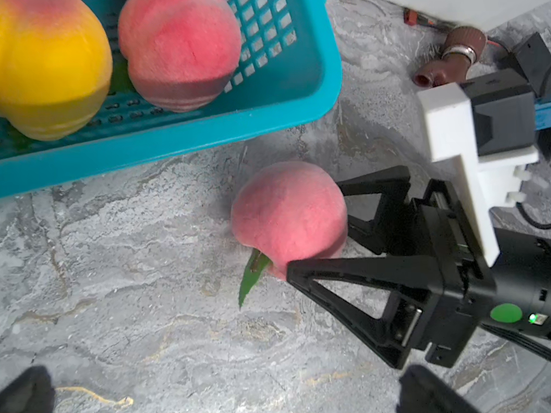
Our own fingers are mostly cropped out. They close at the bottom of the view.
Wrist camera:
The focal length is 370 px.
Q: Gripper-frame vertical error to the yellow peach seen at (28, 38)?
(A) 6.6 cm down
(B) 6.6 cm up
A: B
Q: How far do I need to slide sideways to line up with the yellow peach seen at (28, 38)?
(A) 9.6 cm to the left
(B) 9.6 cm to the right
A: A
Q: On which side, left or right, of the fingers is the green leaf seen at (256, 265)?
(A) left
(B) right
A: B
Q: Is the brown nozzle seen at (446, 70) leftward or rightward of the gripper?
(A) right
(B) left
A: A
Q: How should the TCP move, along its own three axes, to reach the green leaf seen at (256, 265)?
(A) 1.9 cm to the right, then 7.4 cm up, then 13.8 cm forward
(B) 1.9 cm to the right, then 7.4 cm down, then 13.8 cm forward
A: B
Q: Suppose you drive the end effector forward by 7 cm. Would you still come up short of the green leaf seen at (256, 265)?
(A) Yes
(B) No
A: A
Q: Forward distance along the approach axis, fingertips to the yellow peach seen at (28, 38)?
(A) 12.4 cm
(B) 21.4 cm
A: A
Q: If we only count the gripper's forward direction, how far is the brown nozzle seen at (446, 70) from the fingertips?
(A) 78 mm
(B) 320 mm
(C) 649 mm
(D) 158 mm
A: B
